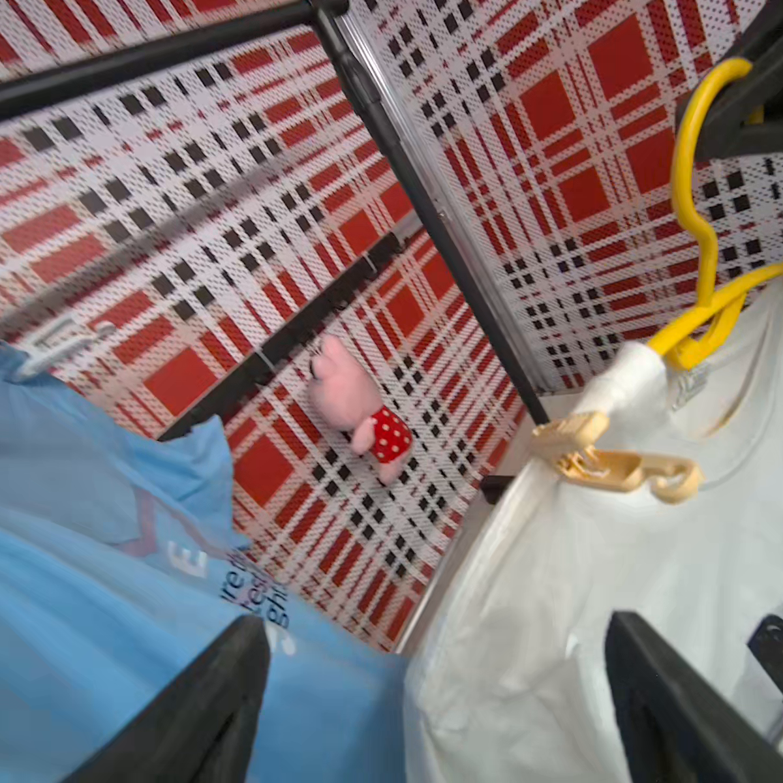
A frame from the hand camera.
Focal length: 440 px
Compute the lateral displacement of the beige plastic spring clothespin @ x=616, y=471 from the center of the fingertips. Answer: 6.2 centimetres right
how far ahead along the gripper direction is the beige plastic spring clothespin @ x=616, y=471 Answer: around 6.0 centimetres
